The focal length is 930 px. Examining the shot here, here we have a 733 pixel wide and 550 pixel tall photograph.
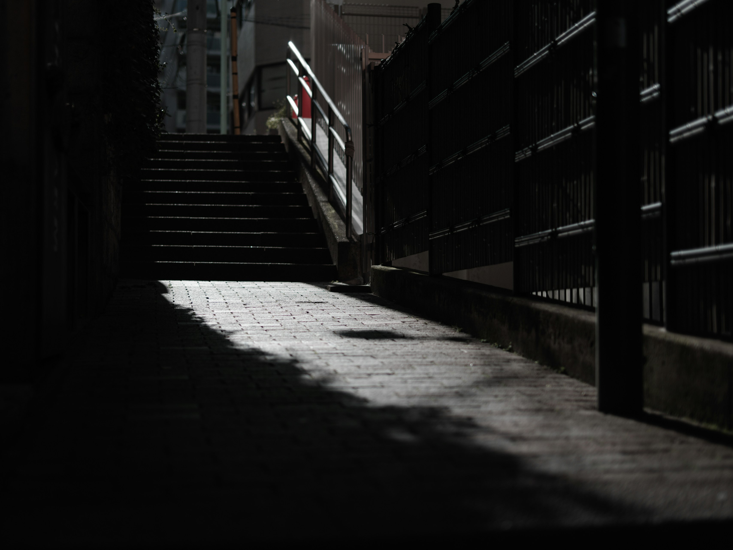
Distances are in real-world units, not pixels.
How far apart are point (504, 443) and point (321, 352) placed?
257cm

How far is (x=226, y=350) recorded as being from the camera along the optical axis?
628 cm

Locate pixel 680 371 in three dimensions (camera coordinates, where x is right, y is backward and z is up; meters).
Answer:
(1.46, -4.33, -0.45)

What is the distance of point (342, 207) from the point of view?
13223 millimetres

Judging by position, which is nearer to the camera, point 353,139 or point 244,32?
point 353,139

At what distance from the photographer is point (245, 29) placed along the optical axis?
136ft

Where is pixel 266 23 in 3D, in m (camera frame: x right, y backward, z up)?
(-4.06, -37.70, 10.25)

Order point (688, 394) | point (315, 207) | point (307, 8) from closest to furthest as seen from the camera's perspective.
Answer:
point (688, 394) → point (315, 207) → point (307, 8)

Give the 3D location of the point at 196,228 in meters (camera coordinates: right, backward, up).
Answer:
(-2.46, -13.36, 0.67)

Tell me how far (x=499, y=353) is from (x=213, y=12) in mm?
65296

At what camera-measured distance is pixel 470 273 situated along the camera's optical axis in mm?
9046

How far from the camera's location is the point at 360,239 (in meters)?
12.2

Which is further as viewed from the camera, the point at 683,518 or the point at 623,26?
the point at 623,26

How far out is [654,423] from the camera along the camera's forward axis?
4.28m

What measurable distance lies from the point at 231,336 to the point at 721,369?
3.96m

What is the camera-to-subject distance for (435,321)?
8416 mm

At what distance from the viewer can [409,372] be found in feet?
18.3

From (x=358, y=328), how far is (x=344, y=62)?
26.3 feet

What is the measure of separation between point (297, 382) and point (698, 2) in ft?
9.22

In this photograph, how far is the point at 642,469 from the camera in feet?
11.3

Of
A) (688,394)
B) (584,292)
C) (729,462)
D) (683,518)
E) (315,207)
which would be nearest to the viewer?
(683,518)

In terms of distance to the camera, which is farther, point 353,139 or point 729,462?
point 353,139

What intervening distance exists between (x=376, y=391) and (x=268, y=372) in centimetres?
80
